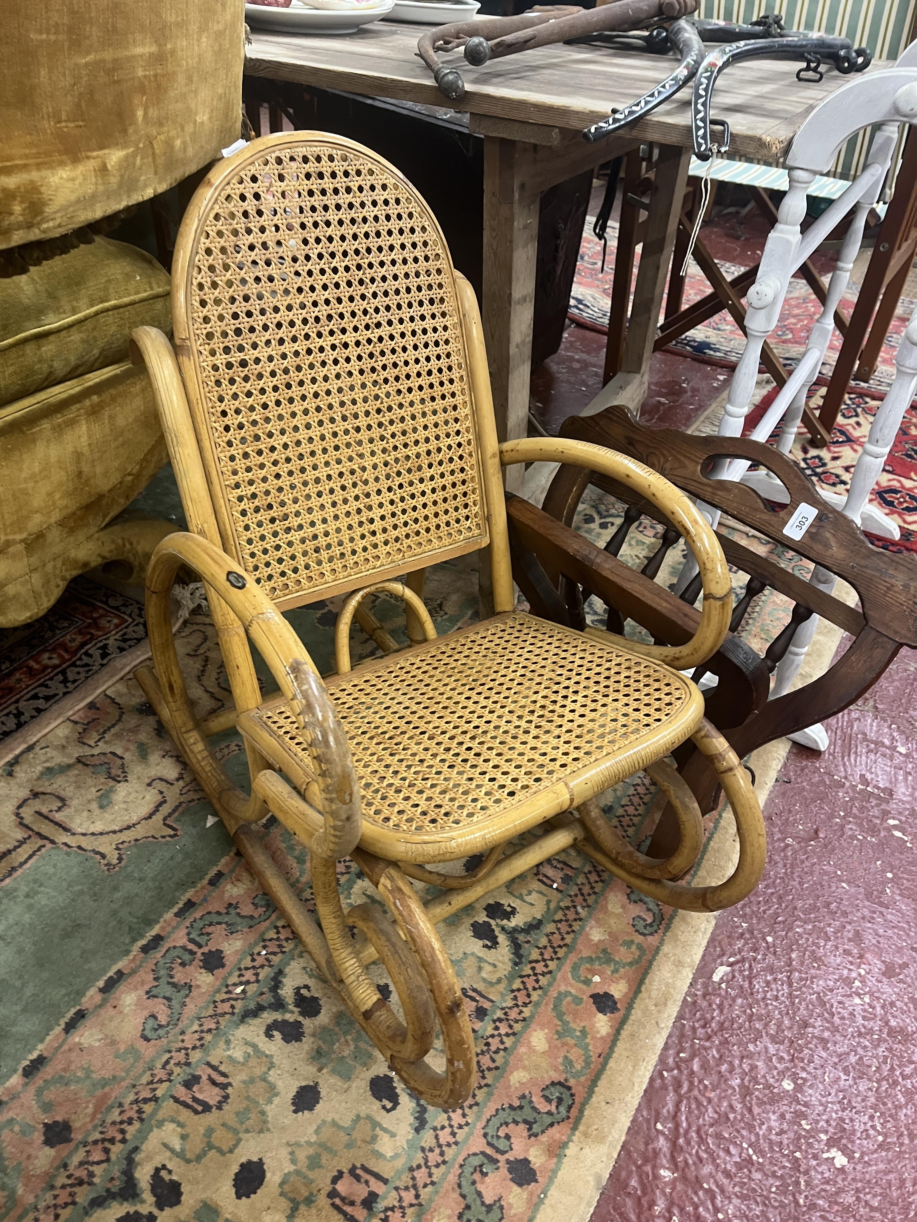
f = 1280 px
Operator: Judging by the image, how wide do you think the wooden workbench table located at [554, 154] is, in metres?
Robot: Approximately 0.76 m.
Operator: Judging by the image, how wide do you think the table leg located at [509, 282] is, in metres?
Robot: Approximately 0.07 m.
Operator: Between the curved bamboo armrest located at [279, 664] and the wooden workbench table located at [554, 154], which is at greater depth?
Robot: The wooden workbench table.
